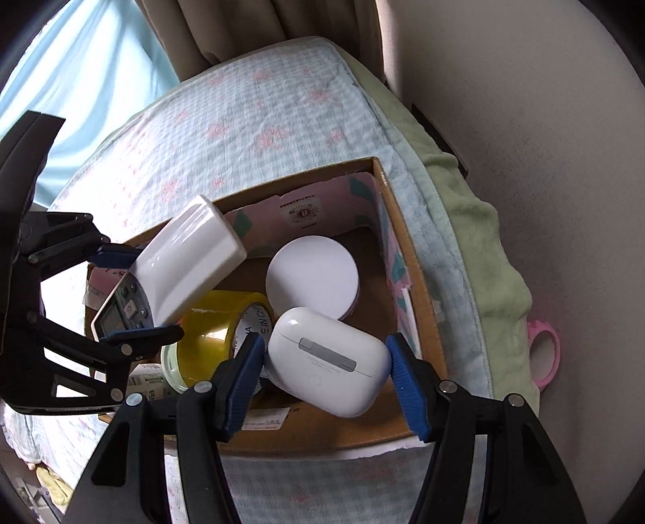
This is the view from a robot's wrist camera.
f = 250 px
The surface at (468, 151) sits 38.5 cm from the camera.
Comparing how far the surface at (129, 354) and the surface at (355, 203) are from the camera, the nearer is the surface at (129, 354).
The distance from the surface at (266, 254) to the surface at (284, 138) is 16.8 cm.
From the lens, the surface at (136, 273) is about 13.6 cm away.
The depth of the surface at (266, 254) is 23.0 cm.
